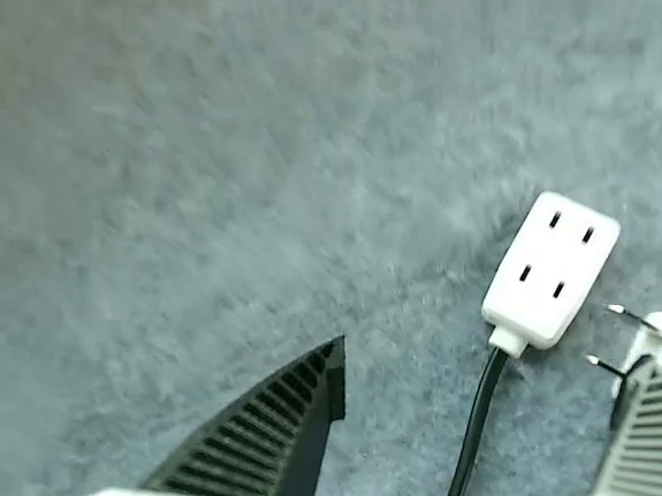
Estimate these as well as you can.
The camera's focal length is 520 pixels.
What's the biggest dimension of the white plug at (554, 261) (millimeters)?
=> Around 56 millimeters long.
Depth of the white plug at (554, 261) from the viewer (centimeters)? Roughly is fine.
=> Close to 18 centimeters.
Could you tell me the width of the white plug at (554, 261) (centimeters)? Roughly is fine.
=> Maybe 3 centimeters.
